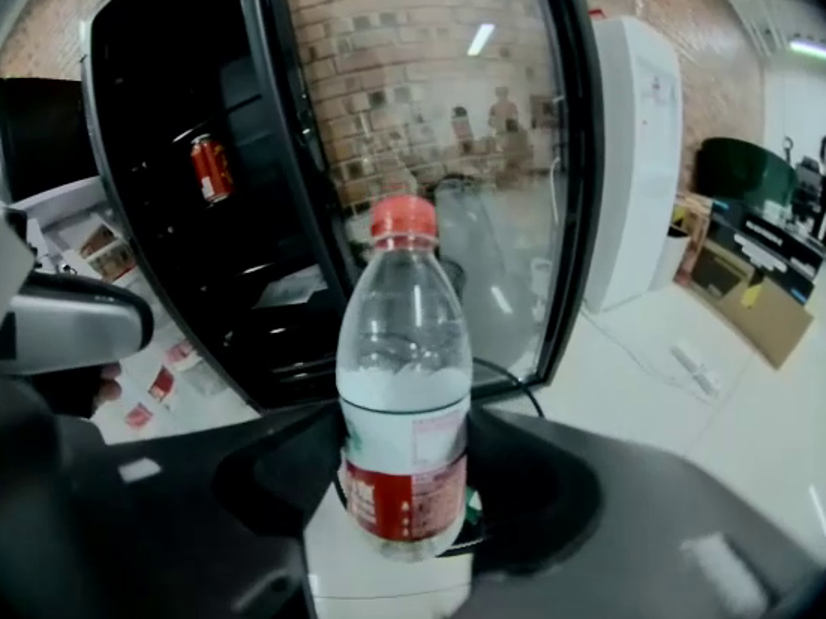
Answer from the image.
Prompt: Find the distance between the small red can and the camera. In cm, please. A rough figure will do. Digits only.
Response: 27

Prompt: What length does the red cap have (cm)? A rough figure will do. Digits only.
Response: 3

